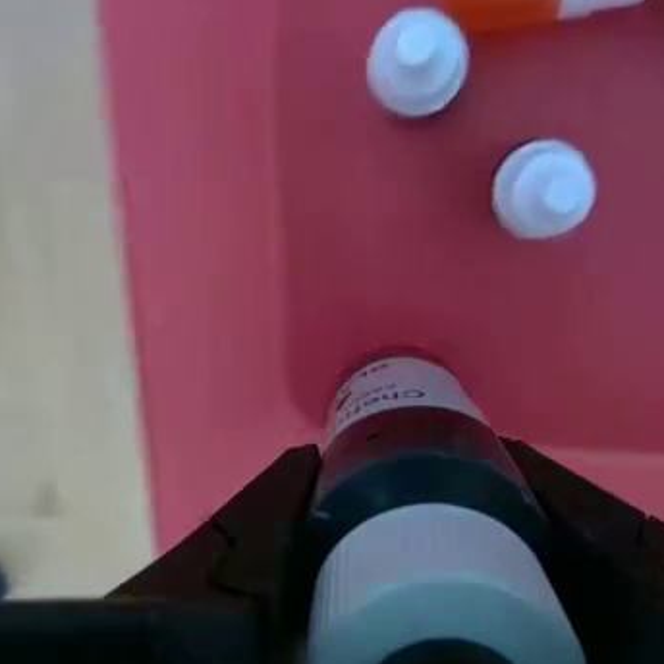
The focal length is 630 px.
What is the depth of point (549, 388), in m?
0.166
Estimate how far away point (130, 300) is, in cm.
17.3
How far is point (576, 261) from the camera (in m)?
0.155
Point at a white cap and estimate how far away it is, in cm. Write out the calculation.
Pixel: (419, 51)
Opposite edges: (374, 41), (460, 84)
Size in the image = √((460 − 374)² + (84 − 41)²) = 96 px
Actual size ≈ 1.8 cm
Distance from the camera = focal length × actual size / size in the image = 630 × 1.8 / 96 = 11.8 cm
